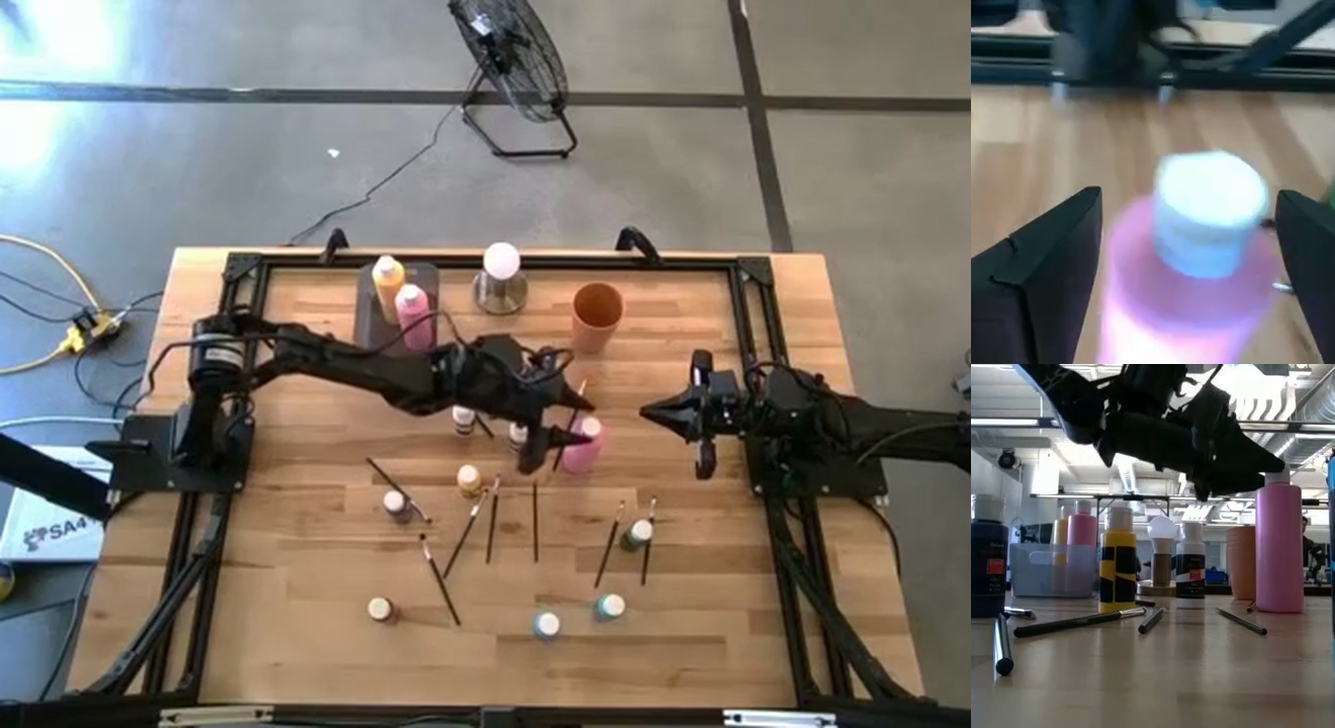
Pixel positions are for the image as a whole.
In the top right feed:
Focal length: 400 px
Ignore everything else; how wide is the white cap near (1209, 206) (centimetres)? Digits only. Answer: 2.7
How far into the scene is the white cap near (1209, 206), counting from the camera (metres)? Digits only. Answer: 0.094
